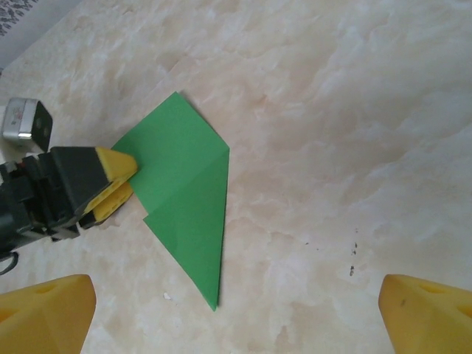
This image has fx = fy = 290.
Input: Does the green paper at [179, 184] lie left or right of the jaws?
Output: left
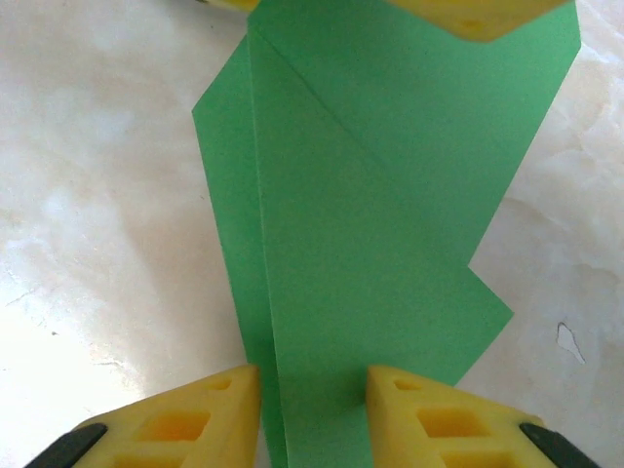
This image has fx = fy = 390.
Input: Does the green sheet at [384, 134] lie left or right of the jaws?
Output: right
